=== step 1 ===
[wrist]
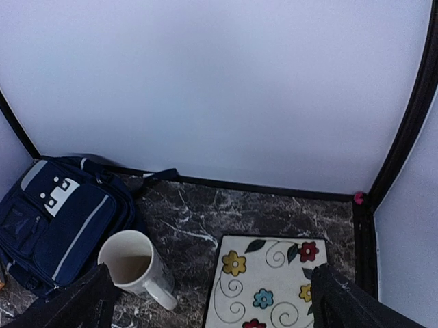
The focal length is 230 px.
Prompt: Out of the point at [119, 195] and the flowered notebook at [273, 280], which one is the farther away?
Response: the point at [119, 195]

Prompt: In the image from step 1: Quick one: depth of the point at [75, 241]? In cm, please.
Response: 41.5 cm

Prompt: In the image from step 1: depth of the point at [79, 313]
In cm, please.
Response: 6.5 cm

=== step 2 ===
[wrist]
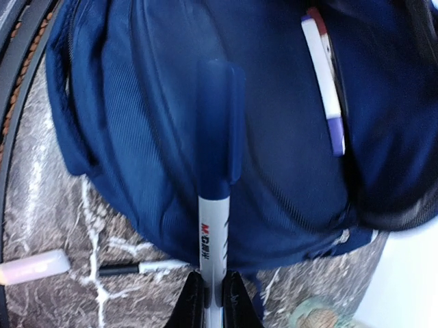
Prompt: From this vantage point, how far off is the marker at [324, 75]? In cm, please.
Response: 16.2 cm

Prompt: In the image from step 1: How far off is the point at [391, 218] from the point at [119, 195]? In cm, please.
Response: 60.3 cm

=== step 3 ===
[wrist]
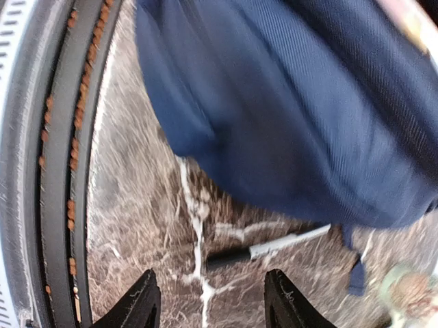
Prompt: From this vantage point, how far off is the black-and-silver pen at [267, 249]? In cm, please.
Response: 20.5 cm

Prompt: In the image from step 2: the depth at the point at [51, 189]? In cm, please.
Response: 17.5 cm

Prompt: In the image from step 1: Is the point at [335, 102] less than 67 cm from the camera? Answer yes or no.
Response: yes

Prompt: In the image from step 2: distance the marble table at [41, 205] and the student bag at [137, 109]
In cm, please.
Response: 15.4 cm

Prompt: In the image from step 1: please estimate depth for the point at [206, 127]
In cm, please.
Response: 48.2 cm

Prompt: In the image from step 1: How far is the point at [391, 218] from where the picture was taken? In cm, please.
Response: 38.2 cm

